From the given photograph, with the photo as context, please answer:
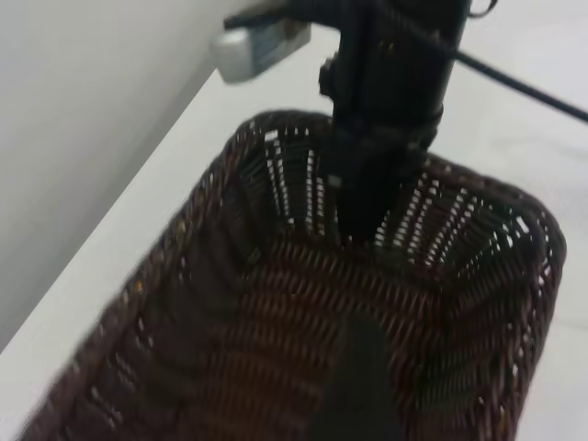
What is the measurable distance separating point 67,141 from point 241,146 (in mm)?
296

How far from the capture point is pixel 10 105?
577 millimetres

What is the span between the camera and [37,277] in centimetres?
70.0

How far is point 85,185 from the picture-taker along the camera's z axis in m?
0.720

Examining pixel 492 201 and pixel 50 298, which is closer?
pixel 492 201

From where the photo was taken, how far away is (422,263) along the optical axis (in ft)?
1.757

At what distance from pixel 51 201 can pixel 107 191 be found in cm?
8.5

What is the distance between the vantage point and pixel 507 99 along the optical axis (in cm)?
63.1

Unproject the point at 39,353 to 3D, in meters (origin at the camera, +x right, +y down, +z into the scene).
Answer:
(-0.267, 0.130, 0.583)

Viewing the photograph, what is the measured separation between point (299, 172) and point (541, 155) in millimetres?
259

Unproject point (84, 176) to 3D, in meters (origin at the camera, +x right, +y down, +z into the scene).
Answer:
(-0.271, -0.063, 0.712)

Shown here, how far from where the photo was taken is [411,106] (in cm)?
34.4

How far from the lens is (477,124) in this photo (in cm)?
62.1

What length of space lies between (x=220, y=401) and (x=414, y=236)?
0.230 meters

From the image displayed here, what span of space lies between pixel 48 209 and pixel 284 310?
336 millimetres

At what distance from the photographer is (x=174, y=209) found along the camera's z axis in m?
0.646

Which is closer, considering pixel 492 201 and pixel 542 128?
pixel 492 201

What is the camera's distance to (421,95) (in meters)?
0.337

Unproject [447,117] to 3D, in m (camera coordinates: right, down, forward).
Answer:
(0.167, -0.124, 0.639)

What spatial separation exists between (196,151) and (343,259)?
24.7 centimetres
